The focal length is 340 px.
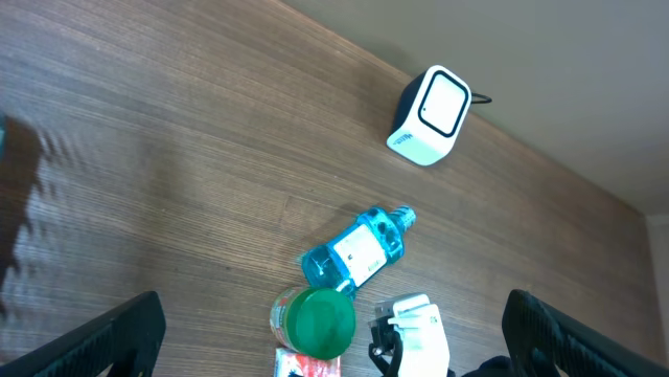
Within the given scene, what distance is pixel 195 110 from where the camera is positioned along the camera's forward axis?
0.403 metres

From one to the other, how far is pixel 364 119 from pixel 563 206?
1.651ft

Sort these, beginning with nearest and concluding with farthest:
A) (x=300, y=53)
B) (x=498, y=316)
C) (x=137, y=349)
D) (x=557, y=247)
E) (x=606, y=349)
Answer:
1. (x=606, y=349)
2. (x=137, y=349)
3. (x=300, y=53)
4. (x=498, y=316)
5. (x=557, y=247)

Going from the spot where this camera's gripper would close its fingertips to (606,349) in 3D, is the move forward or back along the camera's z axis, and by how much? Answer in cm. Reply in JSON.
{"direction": "back", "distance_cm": 3.3}

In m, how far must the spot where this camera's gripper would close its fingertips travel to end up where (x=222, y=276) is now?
0.309

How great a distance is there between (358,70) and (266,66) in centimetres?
15.2

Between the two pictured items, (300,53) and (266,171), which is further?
(300,53)

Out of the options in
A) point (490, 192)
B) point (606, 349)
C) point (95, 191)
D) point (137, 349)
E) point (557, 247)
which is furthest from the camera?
point (557, 247)

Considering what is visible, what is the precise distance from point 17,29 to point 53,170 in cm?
15.1

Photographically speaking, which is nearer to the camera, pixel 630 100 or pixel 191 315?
pixel 191 315

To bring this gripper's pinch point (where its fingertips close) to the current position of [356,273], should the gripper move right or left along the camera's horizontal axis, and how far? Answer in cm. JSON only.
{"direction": "right", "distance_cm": 2.7}

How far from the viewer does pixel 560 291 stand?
640 mm

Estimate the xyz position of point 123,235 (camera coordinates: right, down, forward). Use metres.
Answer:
(-0.213, 0.046, 0.338)

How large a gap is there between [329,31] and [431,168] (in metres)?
0.271

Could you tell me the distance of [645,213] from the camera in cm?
86.4

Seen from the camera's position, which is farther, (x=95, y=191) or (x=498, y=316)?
(x=498, y=316)

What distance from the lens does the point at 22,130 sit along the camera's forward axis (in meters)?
0.321

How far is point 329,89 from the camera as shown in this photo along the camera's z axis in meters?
0.503

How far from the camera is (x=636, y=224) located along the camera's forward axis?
84.4cm

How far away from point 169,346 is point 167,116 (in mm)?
246

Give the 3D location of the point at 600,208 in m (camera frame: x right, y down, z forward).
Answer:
(0.618, 0.046, 0.782)

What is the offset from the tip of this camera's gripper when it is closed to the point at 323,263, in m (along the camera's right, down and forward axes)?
(-0.013, 0.053, 0.301)

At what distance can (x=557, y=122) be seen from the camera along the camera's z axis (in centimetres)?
63.7

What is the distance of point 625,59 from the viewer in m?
0.492

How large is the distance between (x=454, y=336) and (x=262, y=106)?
1.401 feet

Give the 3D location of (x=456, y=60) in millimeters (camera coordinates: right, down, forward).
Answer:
(199, -212, 555)

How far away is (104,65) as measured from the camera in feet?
1.208
